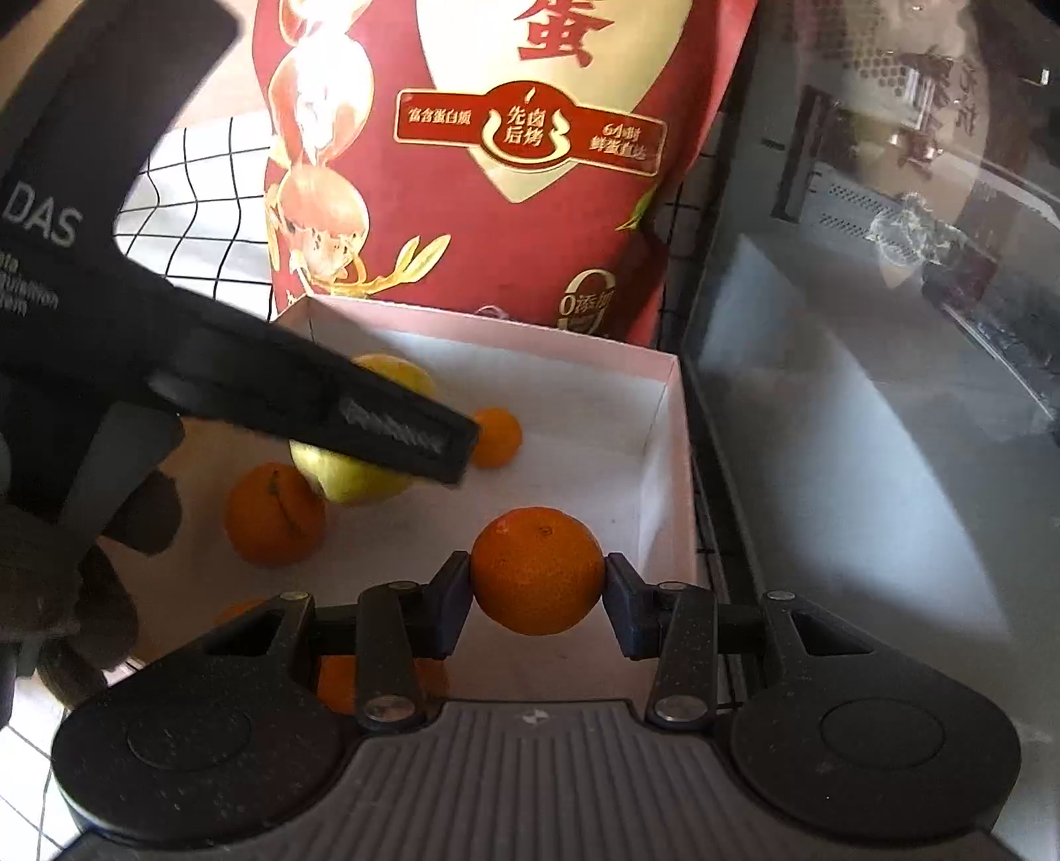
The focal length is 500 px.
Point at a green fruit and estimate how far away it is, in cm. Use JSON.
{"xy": [344, 479], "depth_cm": 16.2}
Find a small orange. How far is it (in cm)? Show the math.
Location: (535, 560)
Endpoints: (470, 571), (603, 571)
Span in pixels = 603 − 470 = 133 px
Physical span ≈ 3.2 cm
Depth = focal length × physical span ÷ span in pixels = 500 × 3.2 ÷ 133 = 12.0 cm
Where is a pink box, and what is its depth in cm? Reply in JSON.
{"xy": [597, 408], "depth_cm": 25.0}
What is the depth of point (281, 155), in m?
0.222
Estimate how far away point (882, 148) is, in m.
0.157
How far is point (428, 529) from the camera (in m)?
0.219
